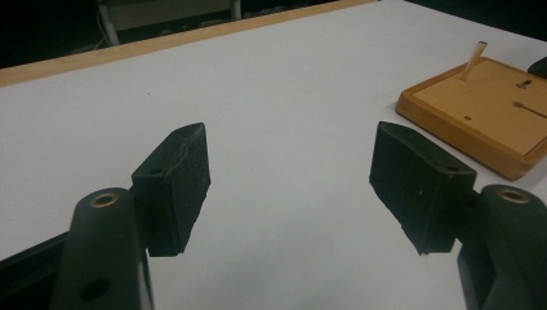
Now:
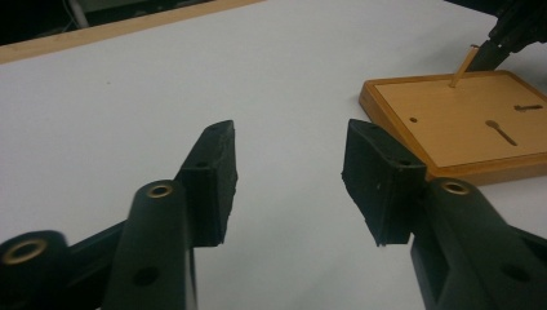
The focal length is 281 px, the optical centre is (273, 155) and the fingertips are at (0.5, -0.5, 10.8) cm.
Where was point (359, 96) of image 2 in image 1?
[396, 105]
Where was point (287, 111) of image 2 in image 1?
[319, 120]
